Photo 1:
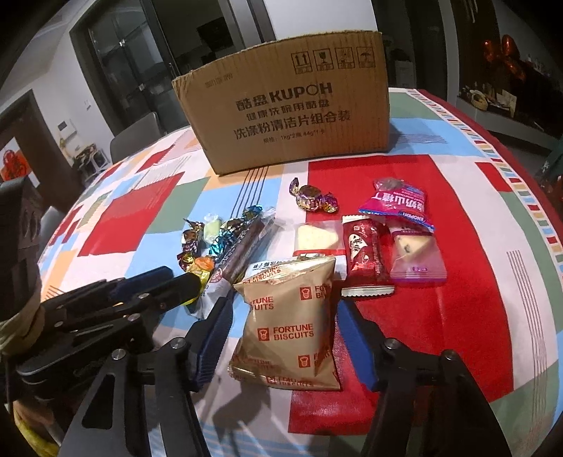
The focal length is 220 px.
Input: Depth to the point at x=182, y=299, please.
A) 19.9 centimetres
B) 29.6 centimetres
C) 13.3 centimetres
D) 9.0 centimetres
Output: C) 13.3 centimetres
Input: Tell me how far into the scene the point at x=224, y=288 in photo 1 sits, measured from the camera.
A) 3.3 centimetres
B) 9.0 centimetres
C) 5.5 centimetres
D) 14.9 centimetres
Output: D) 14.9 centimetres
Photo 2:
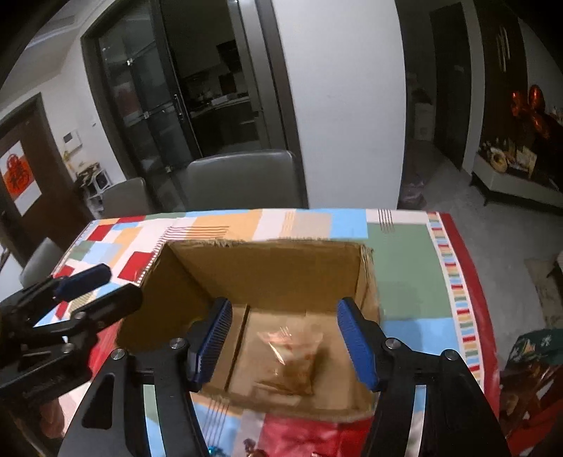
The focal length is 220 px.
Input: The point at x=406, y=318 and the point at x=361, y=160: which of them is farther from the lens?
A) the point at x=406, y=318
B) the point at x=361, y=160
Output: B) the point at x=361, y=160
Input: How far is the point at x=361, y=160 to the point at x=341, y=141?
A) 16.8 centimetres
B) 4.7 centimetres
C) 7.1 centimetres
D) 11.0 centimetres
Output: A) 16.8 centimetres
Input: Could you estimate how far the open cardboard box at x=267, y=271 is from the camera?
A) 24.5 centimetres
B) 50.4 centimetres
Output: A) 24.5 centimetres
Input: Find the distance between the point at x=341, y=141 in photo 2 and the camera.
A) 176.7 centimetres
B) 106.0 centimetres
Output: B) 106.0 centimetres
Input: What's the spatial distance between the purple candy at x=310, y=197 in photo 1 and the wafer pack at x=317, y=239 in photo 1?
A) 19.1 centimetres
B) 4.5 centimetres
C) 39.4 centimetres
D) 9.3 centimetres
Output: B) 4.5 centimetres
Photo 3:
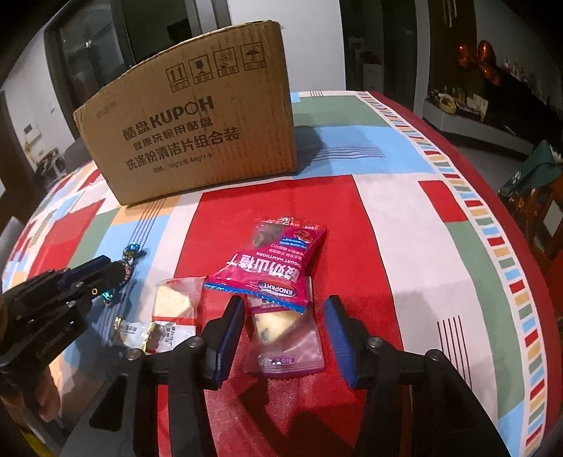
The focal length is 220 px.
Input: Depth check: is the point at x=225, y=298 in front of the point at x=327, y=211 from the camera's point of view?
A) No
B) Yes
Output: B) Yes
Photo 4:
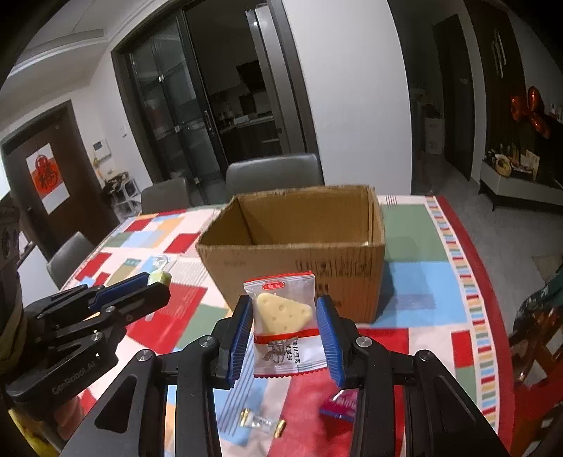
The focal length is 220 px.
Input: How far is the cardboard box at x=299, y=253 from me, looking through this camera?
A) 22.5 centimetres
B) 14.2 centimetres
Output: A) 22.5 centimetres
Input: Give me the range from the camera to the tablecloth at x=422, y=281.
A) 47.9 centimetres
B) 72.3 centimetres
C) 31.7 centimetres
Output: C) 31.7 centimetres
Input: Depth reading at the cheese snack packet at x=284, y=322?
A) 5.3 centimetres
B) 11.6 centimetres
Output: B) 11.6 centimetres
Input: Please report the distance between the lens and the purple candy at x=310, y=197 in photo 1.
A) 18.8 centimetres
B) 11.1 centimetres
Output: A) 18.8 centimetres
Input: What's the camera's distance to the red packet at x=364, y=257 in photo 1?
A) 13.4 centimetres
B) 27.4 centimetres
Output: A) 13.4 centimetres
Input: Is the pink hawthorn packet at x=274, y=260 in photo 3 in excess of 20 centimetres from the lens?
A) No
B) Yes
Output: A) No
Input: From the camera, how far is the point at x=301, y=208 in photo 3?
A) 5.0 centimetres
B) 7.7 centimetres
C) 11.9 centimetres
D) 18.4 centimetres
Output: D) 18.4 centimetres
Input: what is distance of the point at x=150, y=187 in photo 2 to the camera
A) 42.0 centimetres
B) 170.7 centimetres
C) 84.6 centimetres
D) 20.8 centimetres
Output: B) 170.7 centimetres
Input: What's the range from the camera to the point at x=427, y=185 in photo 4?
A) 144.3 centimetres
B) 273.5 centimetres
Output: A) 144.3 centimetres
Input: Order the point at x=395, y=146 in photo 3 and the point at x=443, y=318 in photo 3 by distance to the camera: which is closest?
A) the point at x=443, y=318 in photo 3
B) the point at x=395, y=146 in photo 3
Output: A) the point at x=443, y=318 in photo 3
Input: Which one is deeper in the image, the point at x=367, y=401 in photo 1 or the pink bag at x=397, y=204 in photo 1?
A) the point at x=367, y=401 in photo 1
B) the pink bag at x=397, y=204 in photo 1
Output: B) the pink bag at x=397, y=204 in photo 1
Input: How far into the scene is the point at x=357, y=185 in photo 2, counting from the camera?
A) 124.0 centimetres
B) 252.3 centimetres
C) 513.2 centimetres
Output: A) 124.0 centimetres
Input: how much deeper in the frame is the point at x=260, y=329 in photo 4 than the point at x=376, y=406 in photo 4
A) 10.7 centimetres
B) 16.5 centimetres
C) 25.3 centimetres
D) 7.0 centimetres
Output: D) 7.0 centimetres
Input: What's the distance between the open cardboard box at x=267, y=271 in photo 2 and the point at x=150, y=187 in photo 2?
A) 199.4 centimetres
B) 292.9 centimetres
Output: A) 199.4 centimetres
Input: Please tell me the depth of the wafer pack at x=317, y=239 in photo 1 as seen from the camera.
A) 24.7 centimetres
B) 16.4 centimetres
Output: B) 16.4 centimetres
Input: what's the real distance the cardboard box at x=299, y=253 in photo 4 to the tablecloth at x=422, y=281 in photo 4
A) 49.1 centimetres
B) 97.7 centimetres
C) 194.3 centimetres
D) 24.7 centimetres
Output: D) 24.7 centimetres
